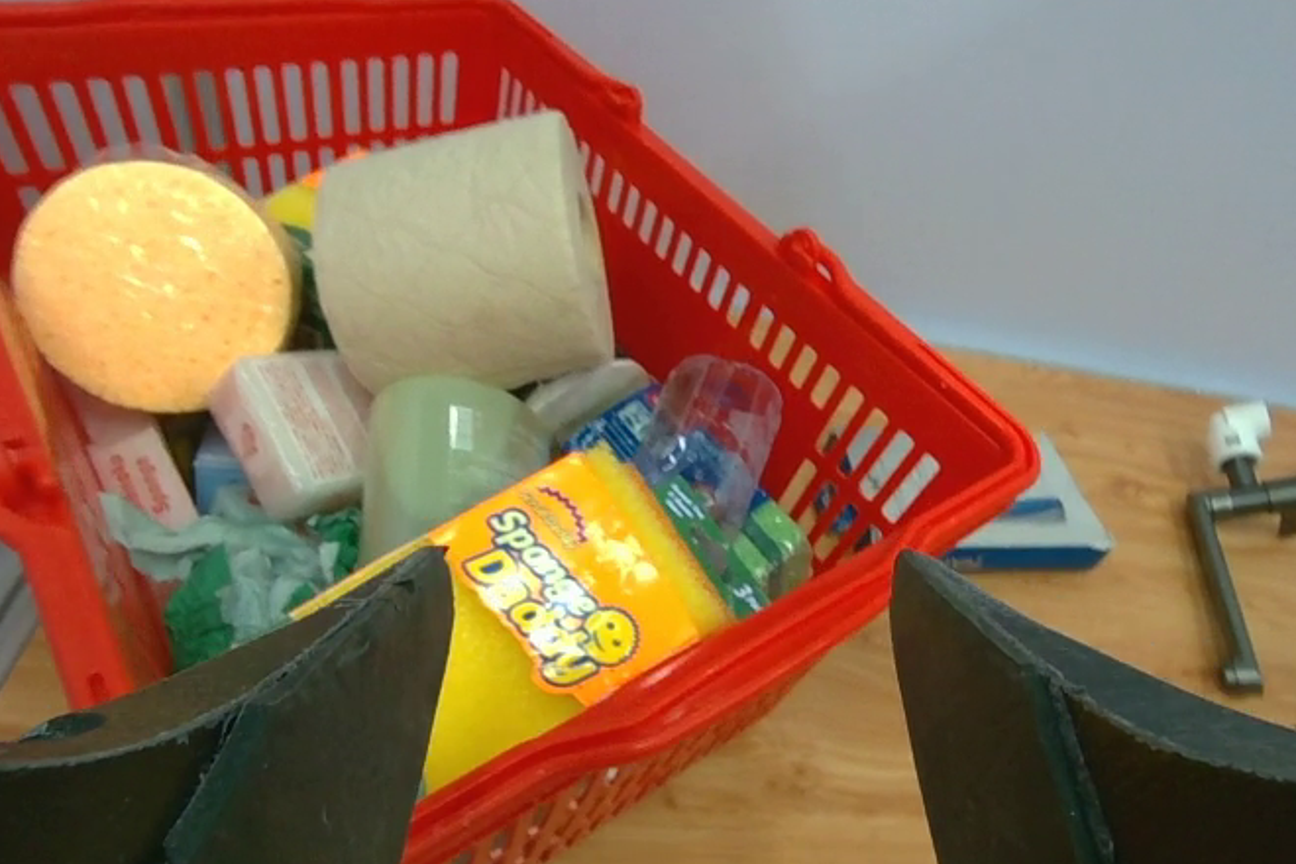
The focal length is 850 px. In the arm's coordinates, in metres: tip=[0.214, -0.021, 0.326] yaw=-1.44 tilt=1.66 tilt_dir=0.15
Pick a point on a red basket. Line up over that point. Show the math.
Red basket: pixel (273, 79)
Spot straight below the gripper: (603, 767)
Error right in the picture: about -0.205 m
Error up in the picture: about 0.381 m
Picture right, in the arm's axes = (cos(yaw), sin(yaw)) = (cos(-1.44), sin(-1.44)) = (0.130, -0.991)
Picture up, in the arm's axes = (-sin(yaw), cos(yaw)) = (0.991, 0.130)
Move = error right * picture right + error up * picture up = -0.205 * (0.130, -0.991) + 0.381 * (0.991, 0.130) = (0.351, 0.253) m
New position = tip + move = (0.214, -0.021) + (0.351, 0.253) = (0.565, 0.232) m
Distance to move = sqrt(0.351^2 + 0.253^2) = 0.433 m
Lined up already (within 0.02 m)? 0.433 >= 0.02, so no
